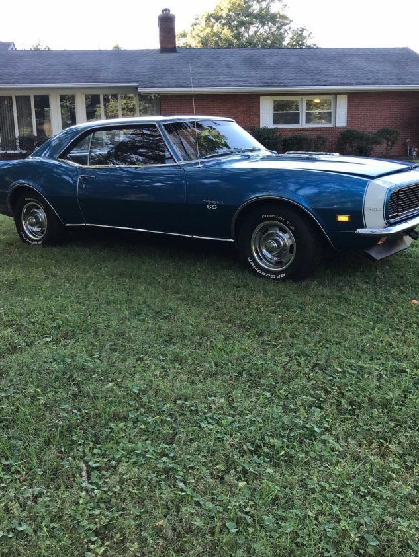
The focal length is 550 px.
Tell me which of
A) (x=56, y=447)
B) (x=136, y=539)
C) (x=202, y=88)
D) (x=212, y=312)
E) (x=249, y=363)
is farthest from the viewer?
(x=202, y=88)

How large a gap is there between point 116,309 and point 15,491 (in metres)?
2.21

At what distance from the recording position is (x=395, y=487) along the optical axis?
2.51 meters

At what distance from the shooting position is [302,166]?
504cm

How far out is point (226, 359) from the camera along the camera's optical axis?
3.69 m

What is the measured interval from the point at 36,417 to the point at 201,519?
1.19 meters

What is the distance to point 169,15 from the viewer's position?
2178cm

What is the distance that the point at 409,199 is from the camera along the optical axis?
5.03 metres

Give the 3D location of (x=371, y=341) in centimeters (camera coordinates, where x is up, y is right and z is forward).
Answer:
(-45, 115, 396)

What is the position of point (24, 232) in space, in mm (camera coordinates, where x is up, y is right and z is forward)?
(579, -2306, 6850)

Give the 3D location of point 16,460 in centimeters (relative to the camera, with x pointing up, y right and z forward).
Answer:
(-88, -93, 269)

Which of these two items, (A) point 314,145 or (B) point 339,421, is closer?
(B) point 339,421

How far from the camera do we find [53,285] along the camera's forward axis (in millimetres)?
5226

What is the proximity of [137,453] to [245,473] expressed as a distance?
540 mm

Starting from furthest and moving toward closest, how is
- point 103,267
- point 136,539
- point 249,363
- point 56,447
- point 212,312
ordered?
point 103,267, point 212,312, point 249,363, point 56,447, point 136,539

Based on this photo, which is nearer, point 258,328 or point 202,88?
point 258,328

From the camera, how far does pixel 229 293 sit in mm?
4900

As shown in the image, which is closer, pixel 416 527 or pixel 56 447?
pixel 416 527

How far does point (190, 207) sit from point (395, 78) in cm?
1735

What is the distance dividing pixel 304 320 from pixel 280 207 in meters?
1.17

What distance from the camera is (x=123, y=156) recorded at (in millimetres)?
5869

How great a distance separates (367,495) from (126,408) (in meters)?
1.35

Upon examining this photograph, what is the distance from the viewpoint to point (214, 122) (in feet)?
20.3
